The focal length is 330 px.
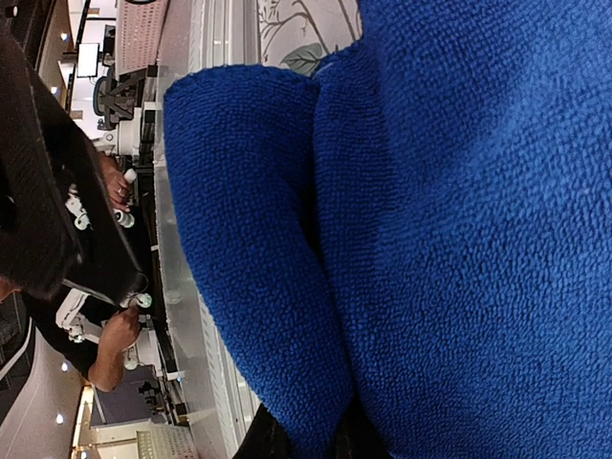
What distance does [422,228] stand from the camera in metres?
0.061

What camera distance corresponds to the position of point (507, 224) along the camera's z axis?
0.049 meters

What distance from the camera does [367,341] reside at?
0.219 feet

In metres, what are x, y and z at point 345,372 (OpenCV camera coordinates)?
(0.008, 0.032, 0.068)

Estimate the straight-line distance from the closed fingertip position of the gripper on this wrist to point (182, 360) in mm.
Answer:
506

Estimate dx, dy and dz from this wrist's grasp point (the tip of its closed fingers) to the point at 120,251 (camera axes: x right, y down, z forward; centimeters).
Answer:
(-6.8, -4.3, 1.0)

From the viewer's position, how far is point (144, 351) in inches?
33.17

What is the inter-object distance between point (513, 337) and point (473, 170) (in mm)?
31

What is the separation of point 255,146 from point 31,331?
3916 mm

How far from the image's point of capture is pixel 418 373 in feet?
0.202

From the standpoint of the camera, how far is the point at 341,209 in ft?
0.229

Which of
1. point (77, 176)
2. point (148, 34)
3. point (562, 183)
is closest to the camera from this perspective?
point (562, 183)

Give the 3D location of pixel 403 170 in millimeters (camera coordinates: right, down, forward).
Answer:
(19, -12, 64)

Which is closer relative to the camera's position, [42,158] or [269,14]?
[42,158]

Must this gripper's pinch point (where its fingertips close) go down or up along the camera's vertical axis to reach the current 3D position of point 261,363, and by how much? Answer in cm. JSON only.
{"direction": "up", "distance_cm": 2.4}

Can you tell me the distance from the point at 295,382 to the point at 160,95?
642 mm

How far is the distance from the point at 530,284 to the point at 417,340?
26 mm

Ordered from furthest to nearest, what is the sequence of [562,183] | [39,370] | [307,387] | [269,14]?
1. [39,370]
2. [269,14]
3. [307,387]
4. [562,183]

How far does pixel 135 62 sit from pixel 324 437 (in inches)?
33.94

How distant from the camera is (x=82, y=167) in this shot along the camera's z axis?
110 mm

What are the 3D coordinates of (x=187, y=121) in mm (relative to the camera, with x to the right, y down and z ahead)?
(-25, -22, 64)

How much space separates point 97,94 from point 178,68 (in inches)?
83.95

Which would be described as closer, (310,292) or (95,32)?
(310,292)

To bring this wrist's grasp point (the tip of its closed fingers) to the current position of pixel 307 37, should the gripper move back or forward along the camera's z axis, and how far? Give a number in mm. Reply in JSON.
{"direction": "forward", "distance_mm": 20}

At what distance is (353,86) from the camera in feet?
0.233

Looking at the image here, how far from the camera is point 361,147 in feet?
0.225

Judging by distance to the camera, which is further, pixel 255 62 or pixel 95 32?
pixel 95 32
